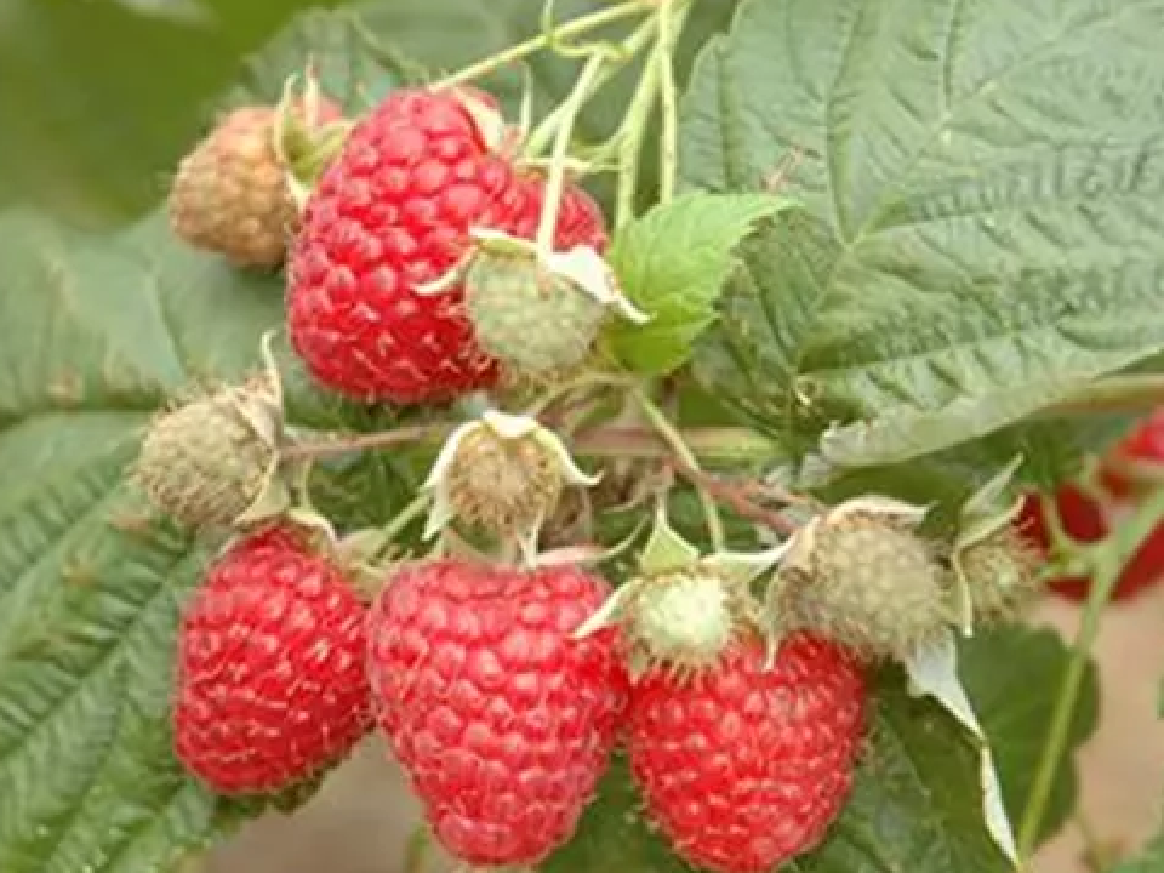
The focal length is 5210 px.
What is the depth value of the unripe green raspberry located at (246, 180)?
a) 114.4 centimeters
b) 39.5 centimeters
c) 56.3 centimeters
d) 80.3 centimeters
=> b
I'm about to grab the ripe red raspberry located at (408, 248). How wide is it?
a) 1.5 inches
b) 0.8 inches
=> b
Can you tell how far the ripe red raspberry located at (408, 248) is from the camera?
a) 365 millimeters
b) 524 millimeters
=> a
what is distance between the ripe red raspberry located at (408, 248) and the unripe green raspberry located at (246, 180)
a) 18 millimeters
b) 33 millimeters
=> b
